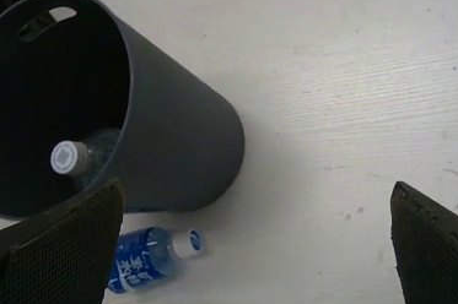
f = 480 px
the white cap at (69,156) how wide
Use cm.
About 3.2 cm.
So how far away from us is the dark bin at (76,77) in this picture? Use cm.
Around 50.3 cm.
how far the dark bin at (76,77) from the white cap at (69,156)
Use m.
Roughly 0.121 m in a straight line.
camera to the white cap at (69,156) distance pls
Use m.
Approximately 0.416 m.
